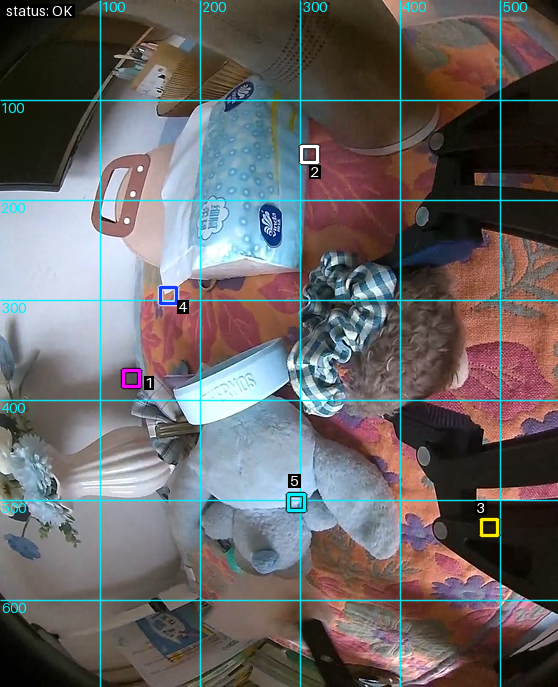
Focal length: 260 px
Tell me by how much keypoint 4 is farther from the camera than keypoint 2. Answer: 0.117 m.
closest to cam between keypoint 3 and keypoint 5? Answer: Keypoint 3.
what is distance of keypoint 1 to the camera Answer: 0.358 m.
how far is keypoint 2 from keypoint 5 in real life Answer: 0.208 m.
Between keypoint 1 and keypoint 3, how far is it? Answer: 0.454 m.
